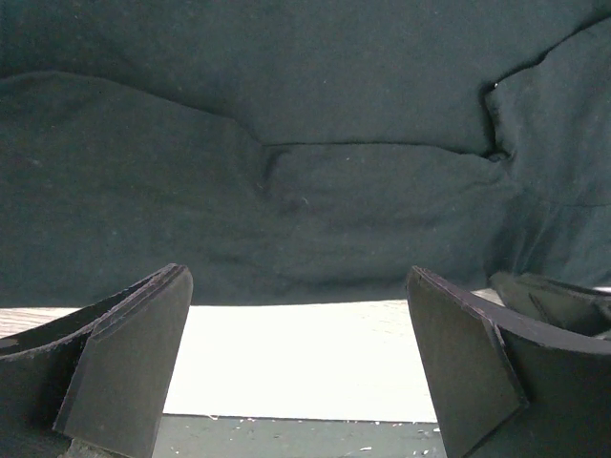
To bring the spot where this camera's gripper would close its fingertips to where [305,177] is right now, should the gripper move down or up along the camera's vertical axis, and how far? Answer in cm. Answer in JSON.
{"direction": "up", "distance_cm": 5.6}

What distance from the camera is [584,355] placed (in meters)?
0.061

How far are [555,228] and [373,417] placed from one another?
26.3cm

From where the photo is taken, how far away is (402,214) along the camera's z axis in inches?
12.20

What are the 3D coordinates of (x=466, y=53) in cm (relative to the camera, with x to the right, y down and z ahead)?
(12.6, -14.0, 29.3)

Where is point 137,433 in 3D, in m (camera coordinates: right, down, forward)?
(-0.047, 0.056, 0.103)

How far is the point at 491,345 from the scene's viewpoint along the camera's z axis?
0.085m

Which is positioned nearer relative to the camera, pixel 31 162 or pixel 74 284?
pixel 31 162

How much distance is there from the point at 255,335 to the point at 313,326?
0.049m

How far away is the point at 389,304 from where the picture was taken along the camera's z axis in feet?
1.087

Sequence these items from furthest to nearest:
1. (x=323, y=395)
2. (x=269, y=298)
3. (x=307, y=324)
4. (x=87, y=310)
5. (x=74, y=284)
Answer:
1. (x=323, y=395)
2. (x=307, y=324)
3. (x=269, y=298)
4. (x=74, y=284)
5. (x=87, y=310)

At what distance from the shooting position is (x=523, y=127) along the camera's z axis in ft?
1.039

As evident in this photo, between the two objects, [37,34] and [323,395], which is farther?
[323,395]

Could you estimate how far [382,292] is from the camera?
12.70 inches

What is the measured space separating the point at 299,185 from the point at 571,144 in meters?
0.275

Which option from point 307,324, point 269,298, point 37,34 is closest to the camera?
point 37,34

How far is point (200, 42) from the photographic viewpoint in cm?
21.6

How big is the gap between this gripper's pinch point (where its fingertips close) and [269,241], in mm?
120

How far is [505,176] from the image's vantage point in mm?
330

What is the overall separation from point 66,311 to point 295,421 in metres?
0.204

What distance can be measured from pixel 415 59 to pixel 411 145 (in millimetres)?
63

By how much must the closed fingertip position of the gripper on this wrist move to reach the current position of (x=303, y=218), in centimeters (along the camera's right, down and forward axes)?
(0.1, -2.8, 12.3)

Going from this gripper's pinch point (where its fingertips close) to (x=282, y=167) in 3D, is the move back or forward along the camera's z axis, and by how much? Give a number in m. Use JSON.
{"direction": "forward", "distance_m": 0.106}

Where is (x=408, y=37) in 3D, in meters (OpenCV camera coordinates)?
(0.074, -0.140, 0.270)

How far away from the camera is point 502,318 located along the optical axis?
9.3 cm

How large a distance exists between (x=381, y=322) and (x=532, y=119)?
0.717 feet

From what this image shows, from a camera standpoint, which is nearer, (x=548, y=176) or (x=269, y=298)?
(x=269, y=298)
